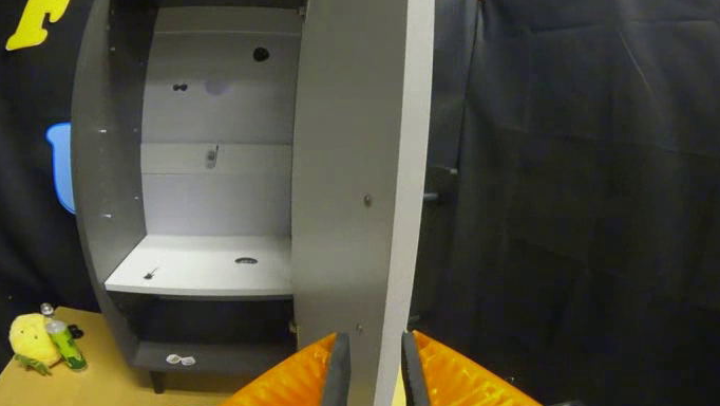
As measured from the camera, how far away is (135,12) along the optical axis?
17.55 inches

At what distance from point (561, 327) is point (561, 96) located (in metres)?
0.755

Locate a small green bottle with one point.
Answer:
(64, 345)

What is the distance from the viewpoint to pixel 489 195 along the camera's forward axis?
1079 millimetres

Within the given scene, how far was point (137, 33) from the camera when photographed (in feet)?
1.614

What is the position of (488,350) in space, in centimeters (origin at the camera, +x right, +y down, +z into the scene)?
(44.2, 60.1, 105.7)

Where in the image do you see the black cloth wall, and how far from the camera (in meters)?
(643,165), 0.611 meters

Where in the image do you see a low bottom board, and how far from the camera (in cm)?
(200, 357), 53.8 cm

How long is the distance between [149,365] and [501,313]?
1.012 m

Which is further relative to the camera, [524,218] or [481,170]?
[481,170]

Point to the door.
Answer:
[363, 144]

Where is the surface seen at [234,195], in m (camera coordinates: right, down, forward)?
(-0.281, -0.018, 0.742)

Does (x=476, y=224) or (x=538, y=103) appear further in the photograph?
(x=476, y=224)

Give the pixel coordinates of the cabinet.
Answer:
[116, 144]

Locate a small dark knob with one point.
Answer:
(432, 197)

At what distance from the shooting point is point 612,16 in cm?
59.5

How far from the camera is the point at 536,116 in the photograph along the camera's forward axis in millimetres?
894

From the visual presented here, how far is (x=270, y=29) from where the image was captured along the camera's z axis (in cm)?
67.1

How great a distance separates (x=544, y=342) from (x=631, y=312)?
0.311 m

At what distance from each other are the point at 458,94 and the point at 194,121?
0.866 meters

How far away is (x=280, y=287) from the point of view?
532mm

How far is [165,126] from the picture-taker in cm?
65.5

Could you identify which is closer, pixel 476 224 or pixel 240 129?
pixel 240 129
